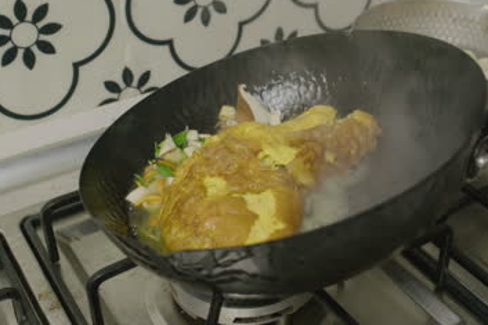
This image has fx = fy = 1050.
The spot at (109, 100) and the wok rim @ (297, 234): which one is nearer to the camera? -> wok rim @ (297, 234)
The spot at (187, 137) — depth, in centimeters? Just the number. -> 88.8
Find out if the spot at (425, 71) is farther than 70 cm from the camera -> yep
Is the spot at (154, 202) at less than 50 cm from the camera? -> nope
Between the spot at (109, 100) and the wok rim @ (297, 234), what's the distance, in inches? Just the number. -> 12.4
